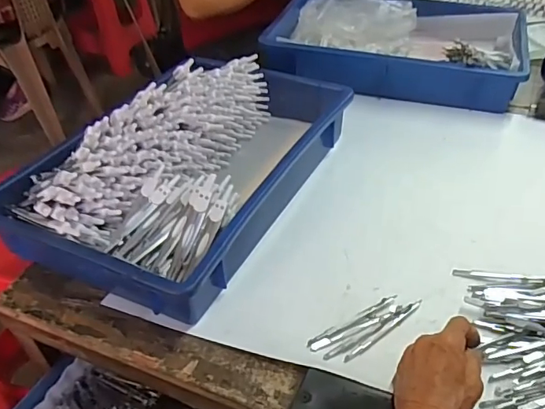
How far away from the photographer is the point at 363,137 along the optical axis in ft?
2.510

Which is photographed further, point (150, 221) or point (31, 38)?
point (31, 38)

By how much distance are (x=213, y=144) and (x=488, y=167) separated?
1.271 ft

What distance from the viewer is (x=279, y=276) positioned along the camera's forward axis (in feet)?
1.819

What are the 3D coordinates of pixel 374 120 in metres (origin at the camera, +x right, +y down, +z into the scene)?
(0.166, -0.134, 0.812)

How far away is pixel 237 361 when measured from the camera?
0.474 meters

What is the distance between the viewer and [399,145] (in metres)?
0.742

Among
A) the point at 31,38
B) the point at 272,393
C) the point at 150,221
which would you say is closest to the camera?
the point at 272,393

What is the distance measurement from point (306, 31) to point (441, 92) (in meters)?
0.299

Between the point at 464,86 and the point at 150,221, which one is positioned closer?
the point at 150,221

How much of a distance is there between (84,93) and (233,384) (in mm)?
2089

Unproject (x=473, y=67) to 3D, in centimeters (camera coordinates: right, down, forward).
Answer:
(31.3, -21.2, 78.1)

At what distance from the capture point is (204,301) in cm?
51.8

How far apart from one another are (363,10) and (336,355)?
67.3cm

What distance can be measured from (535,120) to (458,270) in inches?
15.35

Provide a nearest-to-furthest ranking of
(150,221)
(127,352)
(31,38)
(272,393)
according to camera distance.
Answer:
(272,393)
(127,352)
(150,221)
(31,38)

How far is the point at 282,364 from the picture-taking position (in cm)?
46.7

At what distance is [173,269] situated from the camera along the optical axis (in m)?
0.507

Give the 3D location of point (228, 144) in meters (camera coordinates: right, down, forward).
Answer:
(-0.062, -0.085, 0.734)

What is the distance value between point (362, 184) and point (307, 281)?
186 millimetres

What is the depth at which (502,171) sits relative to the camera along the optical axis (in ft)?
2.259

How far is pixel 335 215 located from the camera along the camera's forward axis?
0.623 metres

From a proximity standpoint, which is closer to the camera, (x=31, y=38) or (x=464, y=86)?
(x=464, y=86)
